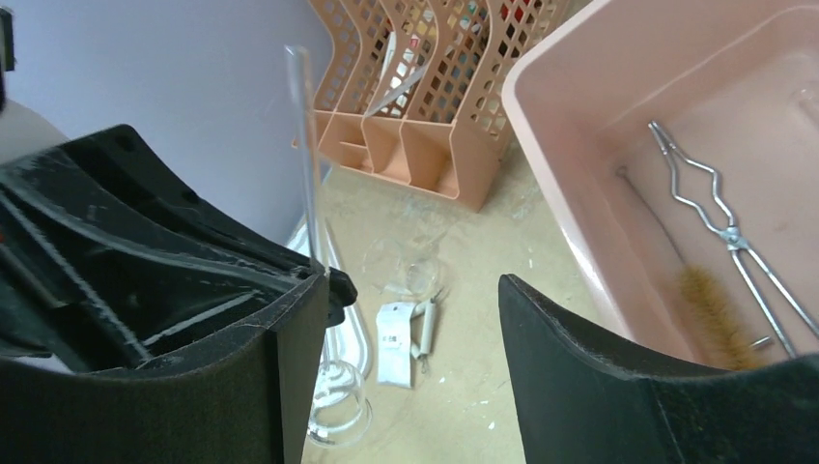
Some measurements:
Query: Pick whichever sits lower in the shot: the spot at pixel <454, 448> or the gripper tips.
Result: the spot at pixel <454, 448>
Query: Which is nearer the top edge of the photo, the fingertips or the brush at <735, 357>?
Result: the fingertips
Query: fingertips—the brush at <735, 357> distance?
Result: 26.4 centimeters
